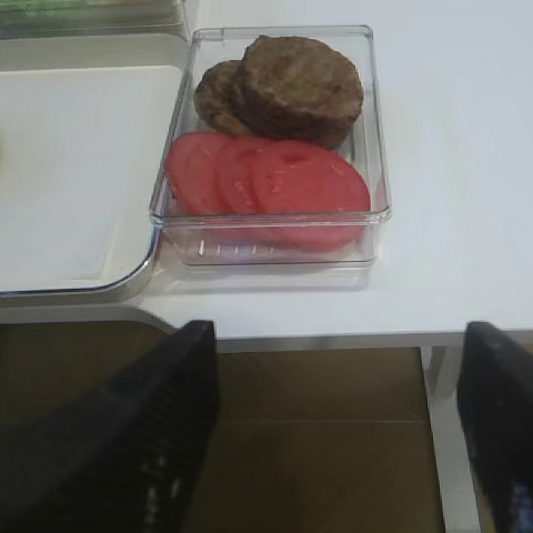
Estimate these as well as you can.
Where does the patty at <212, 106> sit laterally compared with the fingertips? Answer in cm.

left 8.5

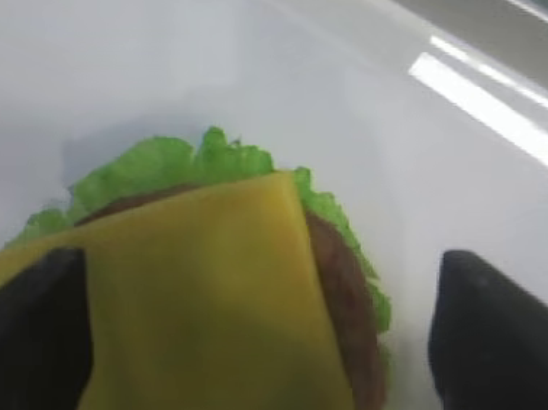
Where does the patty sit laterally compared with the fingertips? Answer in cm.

right 1.8

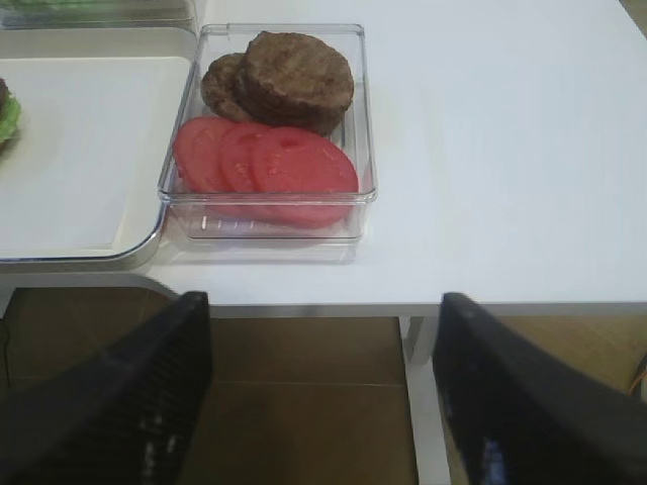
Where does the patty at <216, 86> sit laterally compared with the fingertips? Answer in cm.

left 8.1

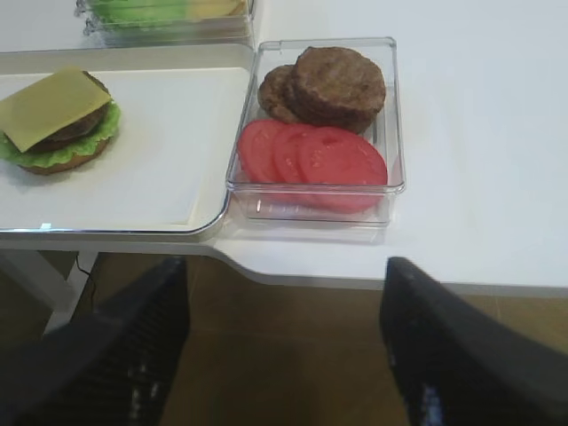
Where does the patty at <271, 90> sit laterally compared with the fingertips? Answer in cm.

left 1.2

